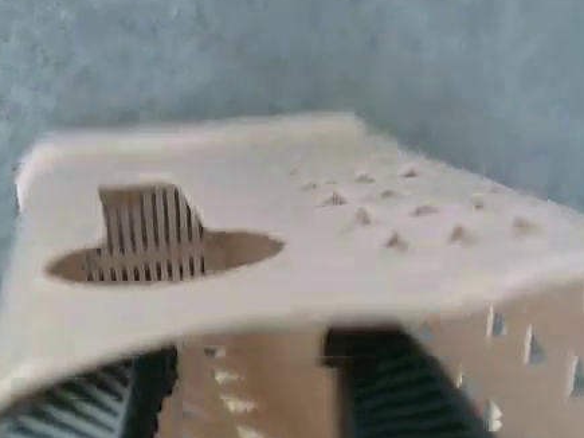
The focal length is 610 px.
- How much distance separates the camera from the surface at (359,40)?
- In camera coordinates, the surface at (359,40) has a depth of 0.246 m.
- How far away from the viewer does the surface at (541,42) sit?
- Measured from the camera, the surface at (541,42) is 0.268 m away.
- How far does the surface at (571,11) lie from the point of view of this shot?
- The camera is separated from the surface at (571,11) by 0.274 m.
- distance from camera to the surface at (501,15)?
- The distance from the camera to the surface at (501,15) is 0.264 m.
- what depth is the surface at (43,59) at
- The distance between the lens and the surface at (43,59) is 0.243 m.
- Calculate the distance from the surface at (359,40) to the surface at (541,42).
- A string stretched from the surface at (359,40) to the surface at (541,42) would measure 0.081 m.
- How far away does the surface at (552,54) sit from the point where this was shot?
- The distance between the lens and the surface at (552,54) is 0.269 m.
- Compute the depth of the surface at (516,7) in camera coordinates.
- The depth of the surface at (516,7) is 0.266 m.
